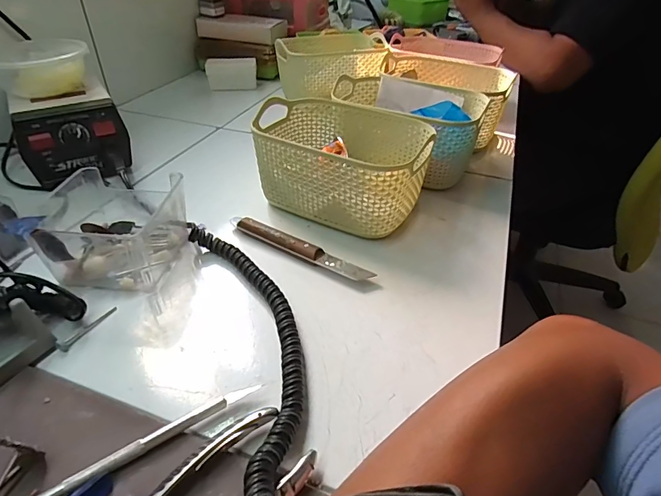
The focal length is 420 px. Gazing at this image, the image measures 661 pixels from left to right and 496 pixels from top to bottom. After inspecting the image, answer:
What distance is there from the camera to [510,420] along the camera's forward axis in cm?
19.9

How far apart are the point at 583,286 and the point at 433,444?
4.839ft

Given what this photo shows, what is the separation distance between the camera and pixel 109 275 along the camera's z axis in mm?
340

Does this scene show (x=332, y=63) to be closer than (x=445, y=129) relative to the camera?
No

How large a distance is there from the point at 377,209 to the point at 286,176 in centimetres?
9.4

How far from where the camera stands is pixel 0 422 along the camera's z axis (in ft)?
0.825

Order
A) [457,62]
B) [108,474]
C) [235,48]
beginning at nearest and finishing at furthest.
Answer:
[108,474]
[457,62]
[235,48]

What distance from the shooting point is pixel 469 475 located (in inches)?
7.38

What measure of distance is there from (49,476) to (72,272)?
171 millimetres

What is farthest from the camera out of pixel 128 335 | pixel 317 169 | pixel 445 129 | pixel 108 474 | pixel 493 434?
pixel 445 129

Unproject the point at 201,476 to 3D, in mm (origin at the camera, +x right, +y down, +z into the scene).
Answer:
(-71, 125, 232)

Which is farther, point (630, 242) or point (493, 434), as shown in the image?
point (630, 242)

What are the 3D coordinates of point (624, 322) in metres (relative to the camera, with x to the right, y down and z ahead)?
(0.962, 0.244, 1.388)

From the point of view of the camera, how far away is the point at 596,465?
211mm

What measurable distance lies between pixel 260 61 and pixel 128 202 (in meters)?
0.447

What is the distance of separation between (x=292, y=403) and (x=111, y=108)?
1.248ft

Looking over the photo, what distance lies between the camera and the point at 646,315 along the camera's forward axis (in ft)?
5.165

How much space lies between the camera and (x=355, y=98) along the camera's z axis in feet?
1.781

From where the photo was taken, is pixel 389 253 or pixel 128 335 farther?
pixel 389 253

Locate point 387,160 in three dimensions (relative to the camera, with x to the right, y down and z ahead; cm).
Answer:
(6.3, -9.6, 46.5)

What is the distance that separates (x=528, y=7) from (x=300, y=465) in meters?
1.223

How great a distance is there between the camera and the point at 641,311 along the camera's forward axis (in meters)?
1.579

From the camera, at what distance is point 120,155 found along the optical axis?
0.478 meters
